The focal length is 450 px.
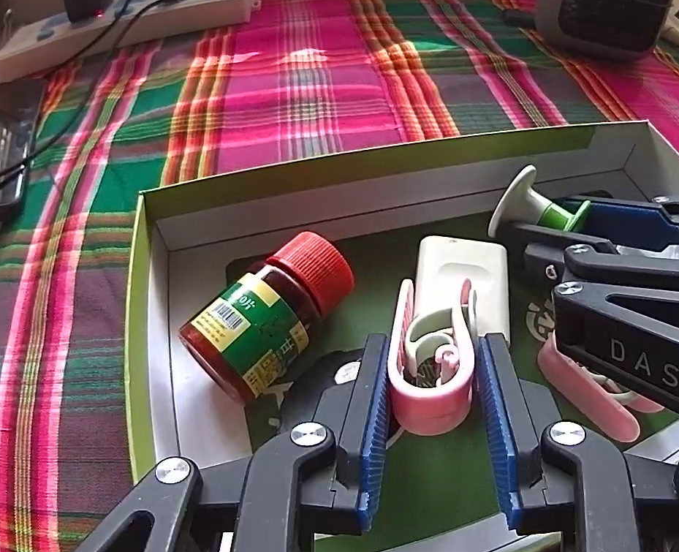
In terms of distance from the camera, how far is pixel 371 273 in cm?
17.6

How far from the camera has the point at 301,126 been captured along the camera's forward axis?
23.4 cm

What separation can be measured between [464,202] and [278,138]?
103 mm

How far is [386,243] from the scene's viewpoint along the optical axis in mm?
184

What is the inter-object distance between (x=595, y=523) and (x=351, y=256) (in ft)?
0.462

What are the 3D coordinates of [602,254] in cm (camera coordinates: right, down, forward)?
(7.6, -0.5, 11.4)

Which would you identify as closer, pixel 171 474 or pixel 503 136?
pixel 171 474

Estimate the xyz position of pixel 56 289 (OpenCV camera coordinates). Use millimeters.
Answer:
(-130, 9, 176)

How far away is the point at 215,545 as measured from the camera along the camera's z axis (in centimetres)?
7.2

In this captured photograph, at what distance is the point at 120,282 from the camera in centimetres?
17.8

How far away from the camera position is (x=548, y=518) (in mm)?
62

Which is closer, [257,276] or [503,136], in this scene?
[257,276]

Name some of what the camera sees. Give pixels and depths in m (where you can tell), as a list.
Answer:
- green box (359, 167): 0.171 m
- pink clip (433, 379)

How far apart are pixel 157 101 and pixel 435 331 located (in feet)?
0.741

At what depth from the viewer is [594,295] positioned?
3.77 inches

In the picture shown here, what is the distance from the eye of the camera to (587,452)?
0.067 m

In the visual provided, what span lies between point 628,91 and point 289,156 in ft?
0.847
